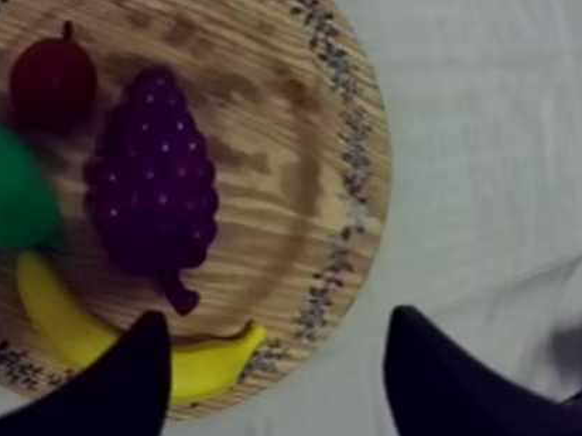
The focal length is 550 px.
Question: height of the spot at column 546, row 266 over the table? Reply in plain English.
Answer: Its height is 0.0 cm.

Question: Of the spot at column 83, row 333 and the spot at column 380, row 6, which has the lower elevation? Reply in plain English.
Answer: It's the spot at column 380, row 6.

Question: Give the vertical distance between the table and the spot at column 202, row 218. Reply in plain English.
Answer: It's 4.8 cm up.

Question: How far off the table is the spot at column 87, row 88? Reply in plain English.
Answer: Its height is 3.7 cm.

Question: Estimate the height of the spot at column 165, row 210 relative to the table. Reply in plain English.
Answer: It's 5.3 cm up.

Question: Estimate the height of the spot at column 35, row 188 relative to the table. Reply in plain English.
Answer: It's 4.2 cm up.

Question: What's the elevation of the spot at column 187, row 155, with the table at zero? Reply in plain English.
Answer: It's 4.8 cm up.

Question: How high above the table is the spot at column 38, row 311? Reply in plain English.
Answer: It's 3.4 cm up.

